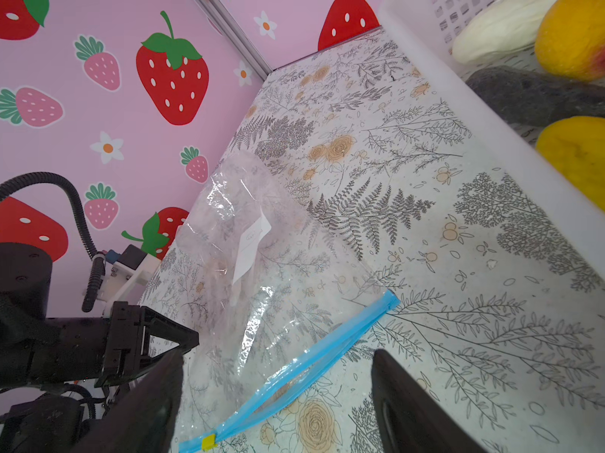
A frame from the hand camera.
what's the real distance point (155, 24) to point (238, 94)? about 0.236 m
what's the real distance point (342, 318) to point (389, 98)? about 0.284 m
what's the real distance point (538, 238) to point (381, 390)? about 0.191 m
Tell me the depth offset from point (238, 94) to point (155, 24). about -0.166 m
